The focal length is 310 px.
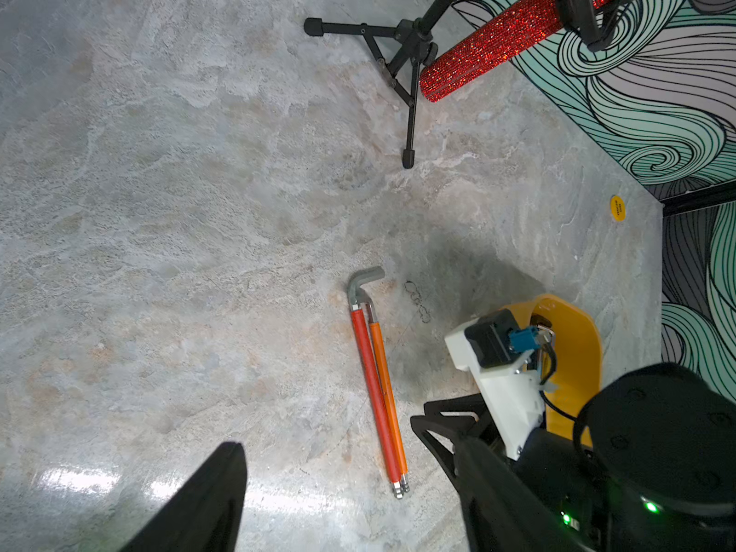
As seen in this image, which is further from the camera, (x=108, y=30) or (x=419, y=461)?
(x=419, y=461)

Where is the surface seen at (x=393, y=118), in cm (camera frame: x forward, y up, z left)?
(40.6, 19.1, -3.2)

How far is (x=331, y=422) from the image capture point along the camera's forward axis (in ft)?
1.047

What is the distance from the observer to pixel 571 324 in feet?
1.487

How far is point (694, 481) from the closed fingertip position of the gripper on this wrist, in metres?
0.156

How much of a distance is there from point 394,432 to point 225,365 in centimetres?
19.3

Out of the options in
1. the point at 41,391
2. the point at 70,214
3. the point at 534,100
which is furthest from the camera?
the point at 534,100

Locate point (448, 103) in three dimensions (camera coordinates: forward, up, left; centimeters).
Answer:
(45.9, 23.3, -11.5)

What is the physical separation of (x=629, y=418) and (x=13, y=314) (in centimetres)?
40.4

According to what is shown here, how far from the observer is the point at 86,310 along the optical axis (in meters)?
0.235

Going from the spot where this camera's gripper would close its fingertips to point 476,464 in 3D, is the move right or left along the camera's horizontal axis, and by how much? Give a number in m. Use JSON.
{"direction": "right", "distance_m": 0.034}

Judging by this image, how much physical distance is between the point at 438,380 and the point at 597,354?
0.248 meters

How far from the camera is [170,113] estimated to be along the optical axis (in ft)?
0.923

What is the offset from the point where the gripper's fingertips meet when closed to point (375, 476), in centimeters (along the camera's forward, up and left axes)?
(24.1, -15.3, -1.2)

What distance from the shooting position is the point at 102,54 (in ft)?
0.856

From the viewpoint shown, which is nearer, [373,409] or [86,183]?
[86,183]

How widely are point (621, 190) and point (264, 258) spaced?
0.751m

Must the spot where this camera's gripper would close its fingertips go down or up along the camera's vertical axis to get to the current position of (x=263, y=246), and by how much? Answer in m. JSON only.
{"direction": "up", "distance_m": 0.079}

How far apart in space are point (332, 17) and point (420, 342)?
388mm

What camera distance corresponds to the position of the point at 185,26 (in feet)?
0.975

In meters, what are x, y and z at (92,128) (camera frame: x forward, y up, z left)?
(0.251, 0.117, 0.234)

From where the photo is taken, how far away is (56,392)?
0.724 feet

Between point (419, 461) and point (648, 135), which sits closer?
point (419, 461)

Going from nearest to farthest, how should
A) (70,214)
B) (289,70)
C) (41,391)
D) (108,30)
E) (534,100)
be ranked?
(41,391) → (70,214) → (108,30) → (289,70) → (534,100)

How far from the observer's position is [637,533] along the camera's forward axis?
0.159m

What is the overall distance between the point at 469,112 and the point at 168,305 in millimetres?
469

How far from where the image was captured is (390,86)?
398 millimetres
